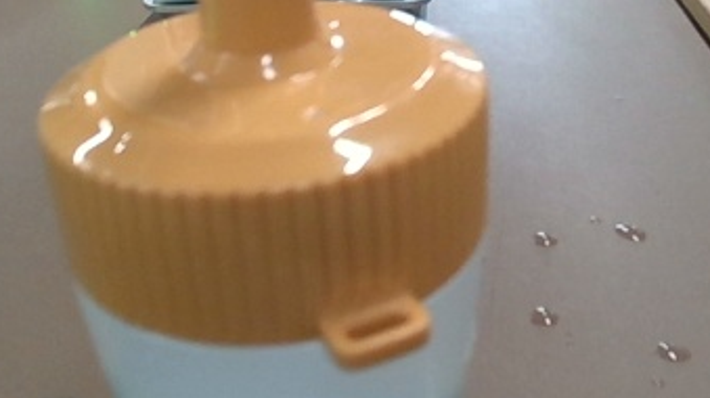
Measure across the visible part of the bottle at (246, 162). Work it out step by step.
Real size ~ 4.4 cm
Opposite edges: (49, 162), (484, 162)
Size in pixels = 484 - 49 = 435 px
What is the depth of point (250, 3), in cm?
8.3
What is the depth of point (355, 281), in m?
0.076
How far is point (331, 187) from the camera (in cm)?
7.2
